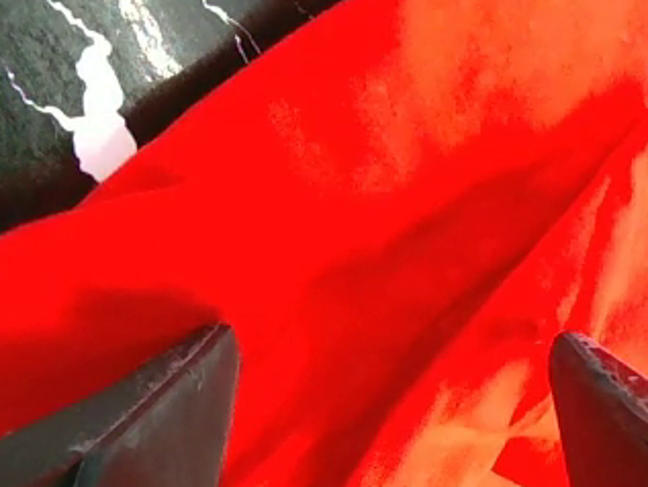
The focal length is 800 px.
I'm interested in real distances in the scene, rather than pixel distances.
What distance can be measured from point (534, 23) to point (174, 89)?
0.281 feet

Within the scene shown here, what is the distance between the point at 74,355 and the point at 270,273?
3.9cm

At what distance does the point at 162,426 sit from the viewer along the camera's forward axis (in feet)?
0.351

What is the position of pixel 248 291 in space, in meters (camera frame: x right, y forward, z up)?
(-0.014, 0.150, -0.009)

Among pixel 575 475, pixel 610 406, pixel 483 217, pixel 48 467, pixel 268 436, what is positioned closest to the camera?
pixel 48 467

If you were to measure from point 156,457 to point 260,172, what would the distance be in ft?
0.190

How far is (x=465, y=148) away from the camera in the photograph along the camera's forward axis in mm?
176

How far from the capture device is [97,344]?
0.133m

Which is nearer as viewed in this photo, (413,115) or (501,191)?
(413,115)

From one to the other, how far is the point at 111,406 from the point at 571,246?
0.401 feet

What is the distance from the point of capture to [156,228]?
13.5 cm

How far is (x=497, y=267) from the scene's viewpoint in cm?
18.5

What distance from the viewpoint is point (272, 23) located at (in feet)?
0.516

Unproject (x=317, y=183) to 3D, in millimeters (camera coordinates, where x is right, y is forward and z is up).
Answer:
(-1, 153, 12)

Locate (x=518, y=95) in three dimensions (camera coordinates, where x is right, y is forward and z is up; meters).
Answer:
(0.045, 0.183, 0.035)

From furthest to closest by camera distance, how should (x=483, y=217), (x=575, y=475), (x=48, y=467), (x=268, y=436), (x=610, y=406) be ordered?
(x=483, y=217) → (x=268, y=436) → (x=575, y=475) → (x=610, y=406) → (x=48, y=467)

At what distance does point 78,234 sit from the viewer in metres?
0.128

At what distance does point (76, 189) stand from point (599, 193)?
0.128 metres

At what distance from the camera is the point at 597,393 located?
0.115m

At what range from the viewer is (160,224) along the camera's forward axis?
136 mm

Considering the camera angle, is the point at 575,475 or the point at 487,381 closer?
the point at 575,475

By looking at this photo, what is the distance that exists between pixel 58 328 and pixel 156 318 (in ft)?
0.055
